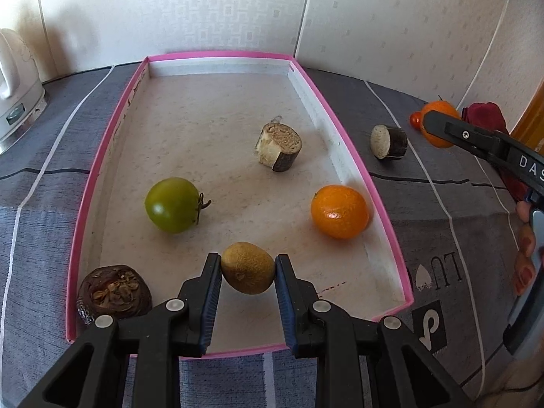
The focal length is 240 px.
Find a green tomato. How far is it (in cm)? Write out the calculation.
Location: (174, 203)
Edge pixels: (154, 185), (194, 224)
Apparent size = √((194 - 154)² + (224 - 185)²) = 56 px
Actual size ≈ 3.2 cm
Distance = focal length · actual size / apparent size = 240 · 3.2 / 56 = 13.7 cm
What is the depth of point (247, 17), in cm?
24.5
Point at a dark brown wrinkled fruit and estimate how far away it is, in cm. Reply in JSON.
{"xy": [116, 292], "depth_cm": 9.7}
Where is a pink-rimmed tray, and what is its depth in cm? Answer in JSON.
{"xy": [189, 116], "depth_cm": 21.3}
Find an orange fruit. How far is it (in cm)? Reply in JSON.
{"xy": [339, 210], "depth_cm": 13.5}
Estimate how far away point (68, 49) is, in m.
0.233
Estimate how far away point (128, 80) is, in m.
0.251
